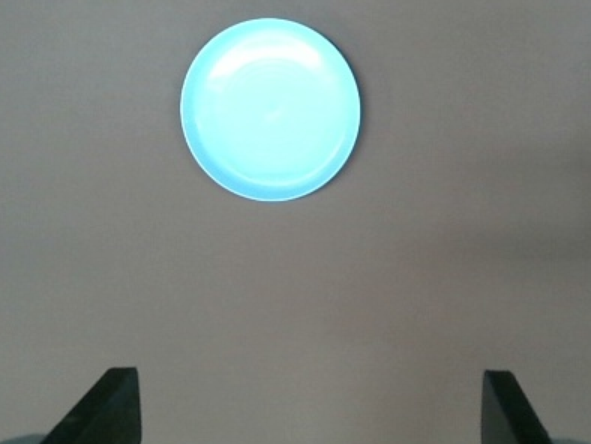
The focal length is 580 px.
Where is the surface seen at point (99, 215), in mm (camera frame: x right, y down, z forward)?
(-215, -9, 663)

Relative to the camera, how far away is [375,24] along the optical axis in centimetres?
57.2

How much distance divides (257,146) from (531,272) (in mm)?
321

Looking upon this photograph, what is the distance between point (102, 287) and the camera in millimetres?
682

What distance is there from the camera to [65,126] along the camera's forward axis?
64.5 centimetres

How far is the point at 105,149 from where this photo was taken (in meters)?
0.644

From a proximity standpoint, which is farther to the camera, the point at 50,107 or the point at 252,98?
the point at 50,107

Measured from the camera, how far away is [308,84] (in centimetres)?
58.9

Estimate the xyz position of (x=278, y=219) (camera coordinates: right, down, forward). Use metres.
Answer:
(-0.018, -0.003, 0.633)

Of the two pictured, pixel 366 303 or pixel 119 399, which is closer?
pixel 119 399

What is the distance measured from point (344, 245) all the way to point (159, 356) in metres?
0.251

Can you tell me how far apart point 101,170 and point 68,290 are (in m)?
0.146

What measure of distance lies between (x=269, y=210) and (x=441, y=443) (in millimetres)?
329

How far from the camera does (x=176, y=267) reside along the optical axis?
2.176 feet

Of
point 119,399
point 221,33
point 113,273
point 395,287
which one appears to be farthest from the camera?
point 113,273

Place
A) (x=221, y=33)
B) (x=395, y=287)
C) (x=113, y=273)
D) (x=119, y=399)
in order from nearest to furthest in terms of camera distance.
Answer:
(x=119, y=399)
(x=221, y=33)
(x=395, y=287)
(x=113, y=273)

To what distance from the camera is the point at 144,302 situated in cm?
67.8

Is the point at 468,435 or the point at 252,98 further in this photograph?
the point at 468,435

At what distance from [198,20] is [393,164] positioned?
0.251 metres

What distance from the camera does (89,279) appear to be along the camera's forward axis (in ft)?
2.238

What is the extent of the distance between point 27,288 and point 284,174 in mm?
328

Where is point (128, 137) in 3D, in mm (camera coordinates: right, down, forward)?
(-179, -92, 637)

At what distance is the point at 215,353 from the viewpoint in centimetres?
68.0
